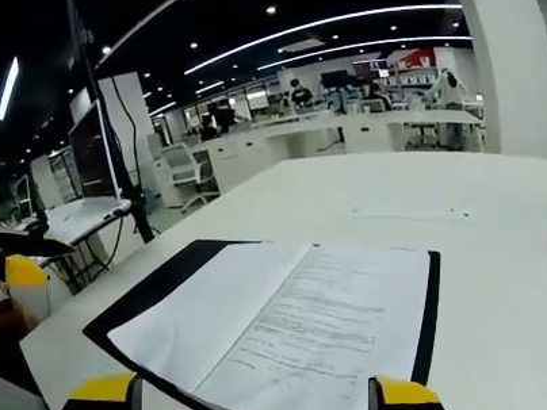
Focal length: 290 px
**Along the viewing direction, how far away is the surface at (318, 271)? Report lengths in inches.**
14.9 inches

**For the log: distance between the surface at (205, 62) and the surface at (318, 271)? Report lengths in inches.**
233.8 inches

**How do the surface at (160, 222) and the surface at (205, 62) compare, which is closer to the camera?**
the surface at (160, 222)

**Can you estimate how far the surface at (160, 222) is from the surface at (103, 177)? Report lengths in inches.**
118.7 inches

